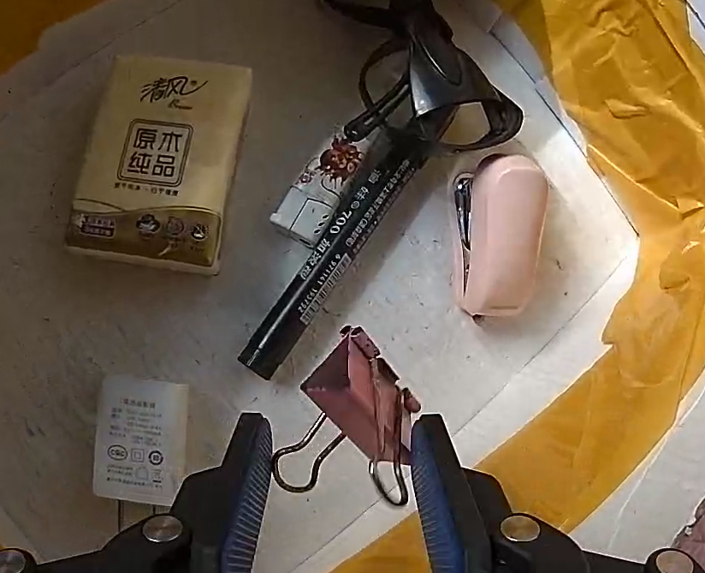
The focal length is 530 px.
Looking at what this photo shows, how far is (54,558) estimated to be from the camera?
15.9 centimetres

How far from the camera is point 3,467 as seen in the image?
0.524 ft

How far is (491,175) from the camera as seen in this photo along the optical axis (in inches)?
6.83

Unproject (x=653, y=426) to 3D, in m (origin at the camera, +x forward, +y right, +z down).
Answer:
(0.118, 0.079, 0.036)

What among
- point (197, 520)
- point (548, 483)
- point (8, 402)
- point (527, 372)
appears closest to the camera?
point (197, 520)

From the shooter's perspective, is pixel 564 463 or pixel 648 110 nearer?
pixel 564 463

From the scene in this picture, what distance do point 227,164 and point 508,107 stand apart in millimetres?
102

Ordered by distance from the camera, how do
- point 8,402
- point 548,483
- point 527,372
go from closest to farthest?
point 548,483 → point 8,402 → point 527,372

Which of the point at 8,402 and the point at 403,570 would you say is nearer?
the point at 403,570

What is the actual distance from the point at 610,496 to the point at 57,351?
18.3cm

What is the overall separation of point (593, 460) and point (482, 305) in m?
0.07

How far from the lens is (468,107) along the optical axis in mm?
176

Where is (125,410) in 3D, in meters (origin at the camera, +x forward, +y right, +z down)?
(0.155, -0.073, 0.040)

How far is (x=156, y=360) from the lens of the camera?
0.588ft

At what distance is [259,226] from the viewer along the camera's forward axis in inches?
7.60

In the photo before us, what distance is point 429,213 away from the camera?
0.21 metres

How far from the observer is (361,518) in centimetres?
18.6

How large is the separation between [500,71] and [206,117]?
0.450 ft

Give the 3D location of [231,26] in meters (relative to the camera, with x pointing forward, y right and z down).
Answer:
(0.199, -0.050, -0.109)

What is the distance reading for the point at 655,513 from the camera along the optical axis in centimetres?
9.1

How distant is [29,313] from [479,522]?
0.561 feet

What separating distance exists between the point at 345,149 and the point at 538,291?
0.326 feet

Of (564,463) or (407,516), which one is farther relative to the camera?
(407,516)
